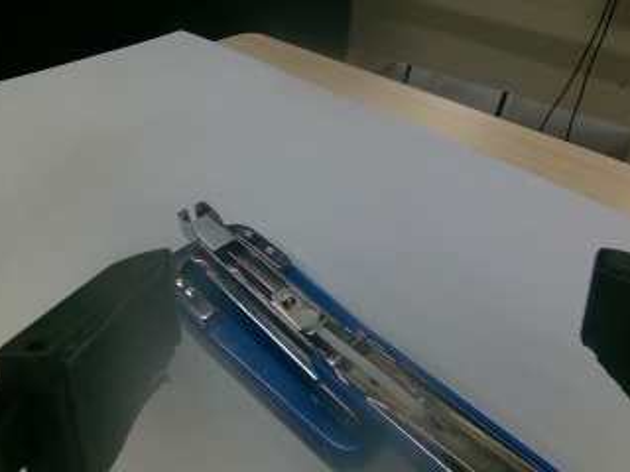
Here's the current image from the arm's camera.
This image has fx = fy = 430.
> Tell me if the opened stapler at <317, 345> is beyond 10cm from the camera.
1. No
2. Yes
2
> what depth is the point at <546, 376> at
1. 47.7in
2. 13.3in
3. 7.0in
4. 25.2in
3
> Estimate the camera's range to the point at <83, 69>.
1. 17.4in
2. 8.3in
1
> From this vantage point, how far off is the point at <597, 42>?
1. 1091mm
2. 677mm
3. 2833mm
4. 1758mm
1
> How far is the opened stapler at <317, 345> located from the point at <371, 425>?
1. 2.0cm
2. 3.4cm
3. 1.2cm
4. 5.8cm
2
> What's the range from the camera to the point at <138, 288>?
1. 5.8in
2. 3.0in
2
